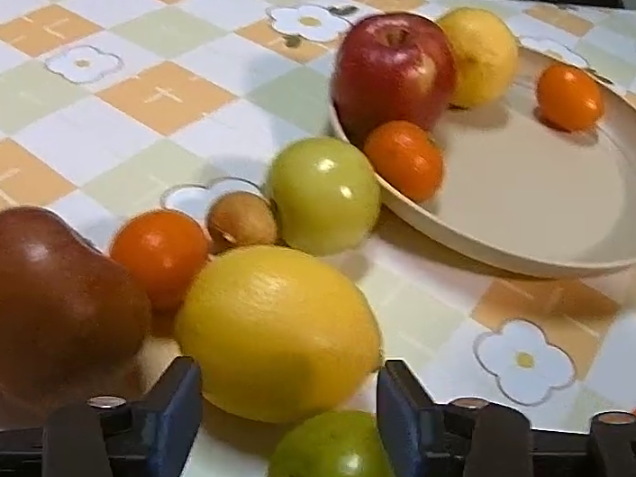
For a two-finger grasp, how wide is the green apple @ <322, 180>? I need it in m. About 0.041 m across.
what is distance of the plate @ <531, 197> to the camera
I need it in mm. That's 319 mm.
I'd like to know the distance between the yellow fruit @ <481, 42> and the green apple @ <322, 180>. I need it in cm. Around 14.2 cm.
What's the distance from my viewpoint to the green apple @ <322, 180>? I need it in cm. It's about 25.4 cm away.
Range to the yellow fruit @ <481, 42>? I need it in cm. Depth: 33.4 cm.
